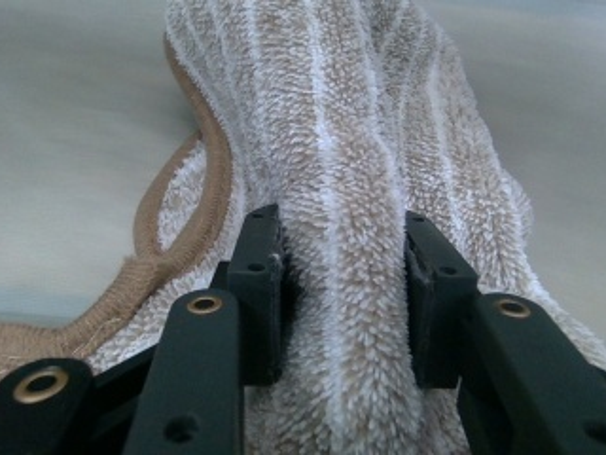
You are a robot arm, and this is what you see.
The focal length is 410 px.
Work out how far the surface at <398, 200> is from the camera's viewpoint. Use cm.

9.5 cm

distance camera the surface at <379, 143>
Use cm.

10.1 cm

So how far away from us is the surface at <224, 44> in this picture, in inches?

4.7 in

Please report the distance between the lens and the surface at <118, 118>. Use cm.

15.6 cm

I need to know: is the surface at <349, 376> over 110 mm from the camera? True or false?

False

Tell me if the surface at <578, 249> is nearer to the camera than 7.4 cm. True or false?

False

